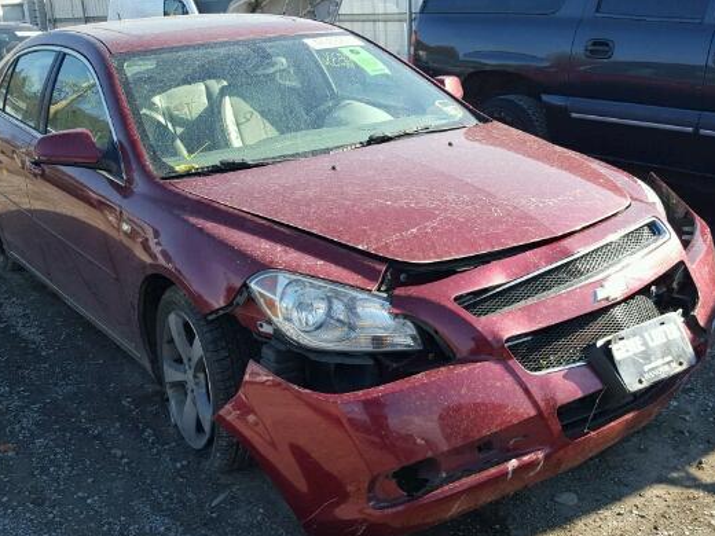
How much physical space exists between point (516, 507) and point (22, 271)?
422 centimetres

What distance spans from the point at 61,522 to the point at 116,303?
41.0 inches

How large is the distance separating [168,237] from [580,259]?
147cm

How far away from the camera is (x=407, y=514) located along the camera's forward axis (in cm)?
262

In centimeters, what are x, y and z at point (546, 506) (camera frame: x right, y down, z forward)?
(67, 84, 317)

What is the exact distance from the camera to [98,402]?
4.16m

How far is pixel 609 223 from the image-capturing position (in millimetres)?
3193

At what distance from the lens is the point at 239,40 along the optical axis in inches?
167

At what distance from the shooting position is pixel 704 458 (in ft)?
11.2

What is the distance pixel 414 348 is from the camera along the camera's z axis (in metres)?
2.73

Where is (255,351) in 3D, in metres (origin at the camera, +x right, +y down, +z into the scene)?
(-0.37, 0.30, 3.20)

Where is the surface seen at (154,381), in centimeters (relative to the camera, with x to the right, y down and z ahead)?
(-95, 53, 415)

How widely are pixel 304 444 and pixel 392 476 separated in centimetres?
28

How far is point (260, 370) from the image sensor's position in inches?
109

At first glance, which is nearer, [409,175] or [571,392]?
[571,392]

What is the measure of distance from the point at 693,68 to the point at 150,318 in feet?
11.5

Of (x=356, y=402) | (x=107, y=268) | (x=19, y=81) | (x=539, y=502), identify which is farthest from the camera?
(x=19, y=81)

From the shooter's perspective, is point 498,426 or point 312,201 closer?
point 498,426

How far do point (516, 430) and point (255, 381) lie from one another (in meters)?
0.81

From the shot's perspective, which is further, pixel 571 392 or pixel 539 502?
pixel 539 502

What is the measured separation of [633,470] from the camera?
3350mm

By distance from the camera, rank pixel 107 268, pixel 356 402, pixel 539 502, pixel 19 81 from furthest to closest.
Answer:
1. pixel 19 81
2. pixel 107 268
3. pixel 539 502
4. pixel 356 402

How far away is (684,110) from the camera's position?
536 cm
